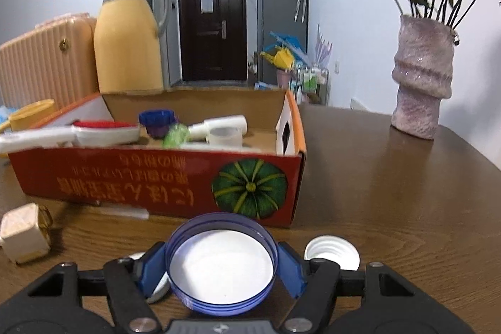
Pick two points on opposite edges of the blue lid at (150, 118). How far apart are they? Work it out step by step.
Physical span ≈ 5.5 cm
Edges: (138, 118), (175, 118)
Span in the image = 175 - 138 = 37 px
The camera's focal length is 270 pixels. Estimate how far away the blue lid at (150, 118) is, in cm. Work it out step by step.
Depth = focal length × physical span / span in the image = 270 × 5.5 / 37 = 40.1 cm
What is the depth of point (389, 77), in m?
0.880
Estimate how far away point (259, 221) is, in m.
0.220
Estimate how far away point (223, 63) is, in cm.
420.5
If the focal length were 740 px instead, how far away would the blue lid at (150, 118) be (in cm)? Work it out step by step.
Depth = focal length × physical span / span in the image = 740 × 5.5 / 37 = 110.0 cm
